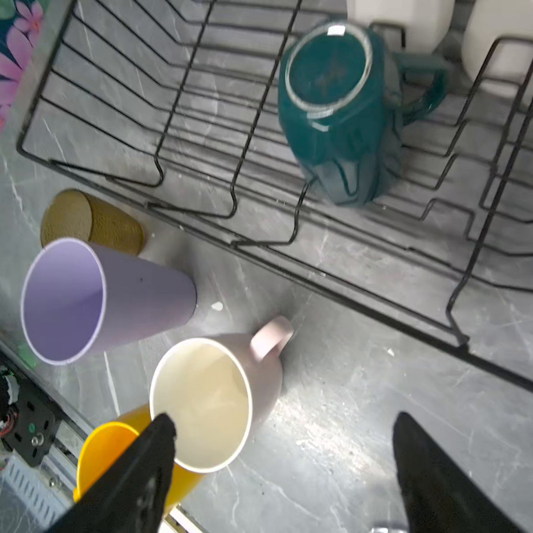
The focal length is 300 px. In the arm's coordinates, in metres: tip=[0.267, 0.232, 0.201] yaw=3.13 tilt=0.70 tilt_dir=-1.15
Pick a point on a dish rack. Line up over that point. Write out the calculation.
Dish rack: at (531, 256)
Spot straight below the gripper: (345, 354)
Offset right in the image ≈ 0.145 m
Offset up in the image ≈ 0.077 m
Image right, in the arm's axes = (cos(yaw), sin(yaw)) = (cos(3.13), sin(3.13)) = (-1.000, 0.012)
Image up, in the arm's axes = (-sin(yaw), cos(yaw)) = (-0.012, -1.000)
Move = offset right · image right + offset up · image up = 0.145 · (-1.000, 0.012) + 0.077 · (-0.012, -1.000) = (-0.146, -0.075) m
Goal = tip + move = (0.267, 0.232) + (-0.146, -0.075) = (0.121, 0.157) m
Distance to move = √((-0.146)² + (-0.075)²) = 0.164 m
Lined up before the move (within 0.02 m)? 0.164 ≥ 0.02, so no
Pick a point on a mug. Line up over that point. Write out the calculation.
Mug: at (341, 119)
Spot straight below the gripper: (345, 354)
Offset right in the image ≈ 0.018 m
Offset up in the image ≈ 0.129 m
Image right, in the arm's axes = (cos(yaw), sin(yaw)) = (cos(3.13), sin(3.13)) = (-1.000, 0.012)
Image up, in the arm's axes = (-sin(yaw), cos(yaw)) = (-0.012, -1.000)
Move = offset right · image right + offset up · image up = 0.018 · (-1.000, 0.012) + 0.129 · (-0.012, -1.000) = (-0.020, -0.129) m
Goal = tip + move = (0.267, 0.232) + (-0.020, -0.129) = (0.247, 0.103) m
Distance to move = √((-0.020)² + (-0.129)²) = 0.131 m
Lined up before the move (within 0.02 m)? 0.131 ≥ 0.02, so no
